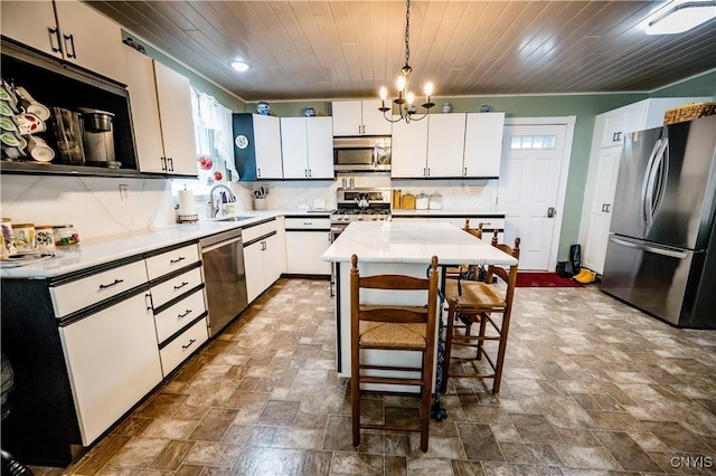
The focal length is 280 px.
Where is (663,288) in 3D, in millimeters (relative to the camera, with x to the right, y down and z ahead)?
(2972, 494, 2699)

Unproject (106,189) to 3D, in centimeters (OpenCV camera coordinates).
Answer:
(-186, -36, 205)

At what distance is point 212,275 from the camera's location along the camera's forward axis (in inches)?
91.9

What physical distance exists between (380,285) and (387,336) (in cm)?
31

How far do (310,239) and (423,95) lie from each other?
2.63m

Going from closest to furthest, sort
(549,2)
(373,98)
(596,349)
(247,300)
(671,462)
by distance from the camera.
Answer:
(671,462), (549,2), (596,349), (247,300), (373,98)

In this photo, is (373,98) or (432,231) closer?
(432,231)

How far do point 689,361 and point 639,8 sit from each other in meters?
2.61

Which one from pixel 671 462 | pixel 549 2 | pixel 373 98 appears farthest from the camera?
pixel 373 98

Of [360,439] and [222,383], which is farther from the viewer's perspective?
[222,383]

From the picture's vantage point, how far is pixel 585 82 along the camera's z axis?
346cm

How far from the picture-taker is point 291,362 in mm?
2160

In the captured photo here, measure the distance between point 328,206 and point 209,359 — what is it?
2662mm

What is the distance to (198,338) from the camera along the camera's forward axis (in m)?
2.19

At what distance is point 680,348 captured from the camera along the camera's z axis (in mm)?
2293

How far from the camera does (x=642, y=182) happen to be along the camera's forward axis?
2.84 meters

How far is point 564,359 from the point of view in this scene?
2.17 meters

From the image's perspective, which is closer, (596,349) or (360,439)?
(360,439)

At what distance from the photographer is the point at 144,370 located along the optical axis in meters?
1.68

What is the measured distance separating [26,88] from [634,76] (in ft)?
18.0

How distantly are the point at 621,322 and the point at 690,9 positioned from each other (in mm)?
2544

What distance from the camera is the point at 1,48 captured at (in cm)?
123

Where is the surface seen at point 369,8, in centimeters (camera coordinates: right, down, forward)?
(8, -160, 194)
